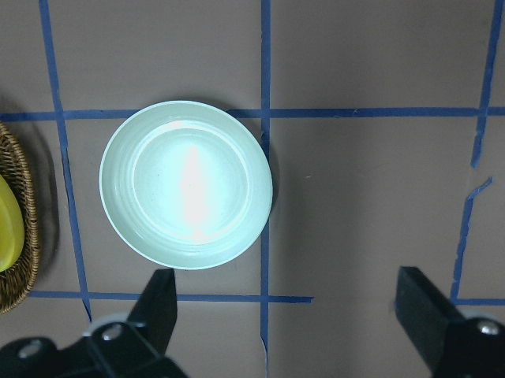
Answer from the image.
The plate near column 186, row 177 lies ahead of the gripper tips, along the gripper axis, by 0.27m.
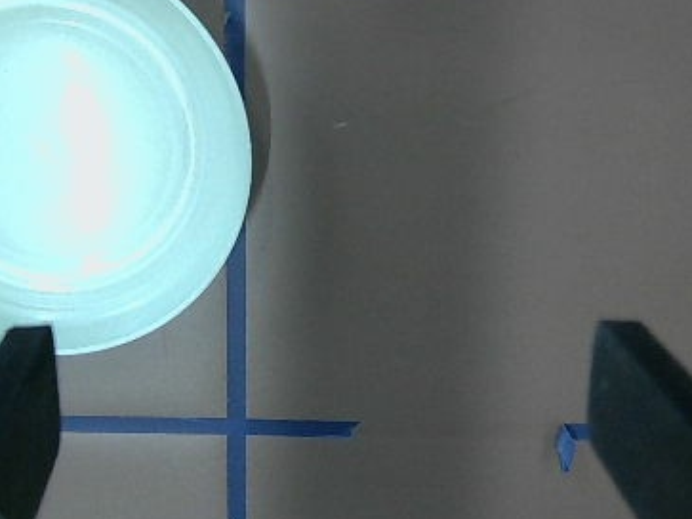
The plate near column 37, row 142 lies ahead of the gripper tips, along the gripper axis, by 0.26m.
